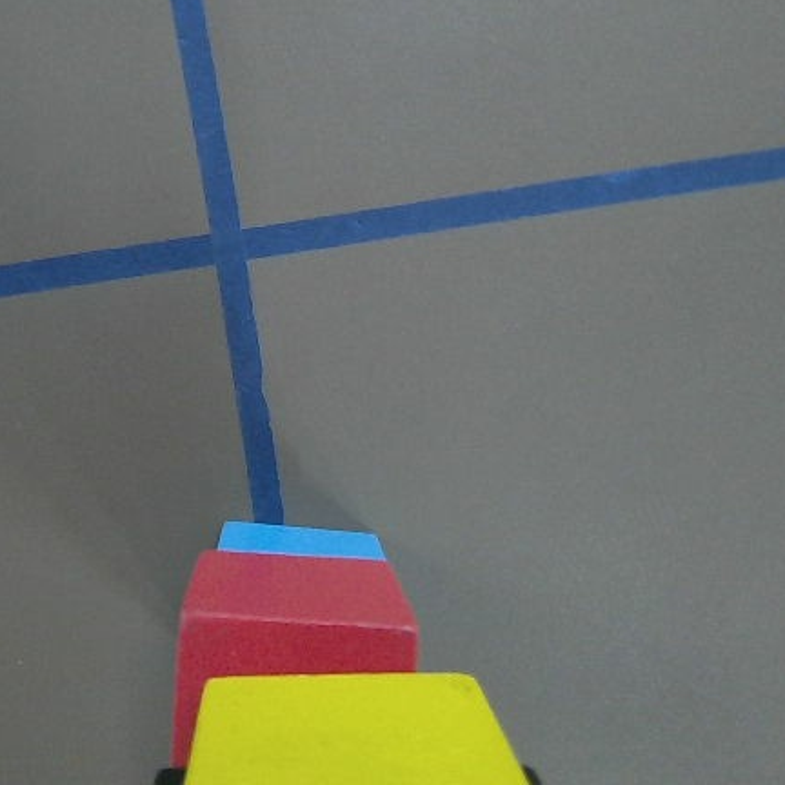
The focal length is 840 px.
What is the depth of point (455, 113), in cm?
26.8
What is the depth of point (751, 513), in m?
0.274
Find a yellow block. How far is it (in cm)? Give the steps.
Pixel: (371, 729)
Endpoints: (197, 728), (498, 728)
Size in the image = 498 - 197 = 301 px
True size ≈ 5.1 cm
Depth = focal length · true size / size in the image = 840 · 5.1 / 301 = 14.2 cm
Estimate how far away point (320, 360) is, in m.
0.272
